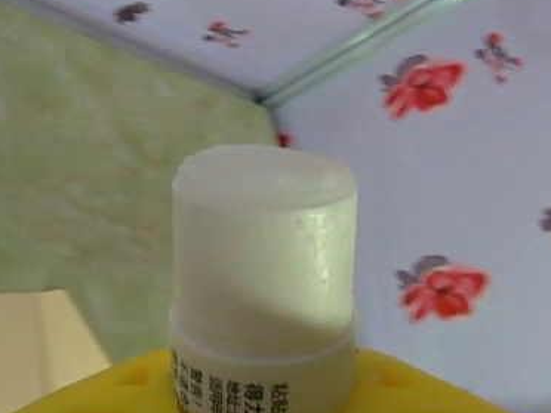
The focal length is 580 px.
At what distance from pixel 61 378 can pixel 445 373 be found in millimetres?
510

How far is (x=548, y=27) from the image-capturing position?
0.721m

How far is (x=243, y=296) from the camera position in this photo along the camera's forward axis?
0.224ft

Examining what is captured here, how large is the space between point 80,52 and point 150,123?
10.3cm

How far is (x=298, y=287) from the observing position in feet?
0.225

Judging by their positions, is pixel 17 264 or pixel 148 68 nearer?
pixel 17 264

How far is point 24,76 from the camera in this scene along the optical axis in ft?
1.638

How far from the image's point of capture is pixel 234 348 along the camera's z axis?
7.0 centimetres

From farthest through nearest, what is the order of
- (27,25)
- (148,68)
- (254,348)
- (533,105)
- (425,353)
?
(425,353), (533,105), (148,68), (27,25), (254,348)

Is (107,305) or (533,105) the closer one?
(107,305)

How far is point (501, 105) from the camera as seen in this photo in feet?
2.451

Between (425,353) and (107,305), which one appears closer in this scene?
(107,305)

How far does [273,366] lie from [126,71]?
60.2 centimetres

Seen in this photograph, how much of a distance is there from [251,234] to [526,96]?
0.752m

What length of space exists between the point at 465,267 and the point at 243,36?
415mm

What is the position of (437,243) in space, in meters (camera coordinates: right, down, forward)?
(0.213, 0.047, 0.778)

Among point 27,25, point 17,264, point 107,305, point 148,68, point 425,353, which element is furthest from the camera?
point 425,353

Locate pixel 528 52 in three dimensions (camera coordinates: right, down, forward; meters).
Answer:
(0.320, -0.196, 0.733)

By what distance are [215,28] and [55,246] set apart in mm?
380

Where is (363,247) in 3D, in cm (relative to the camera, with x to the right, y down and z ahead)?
(12.3, 5.7, 83.2)

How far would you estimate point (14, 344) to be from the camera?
398mm

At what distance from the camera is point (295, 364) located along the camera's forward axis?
71mm

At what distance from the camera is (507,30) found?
0.747 meters
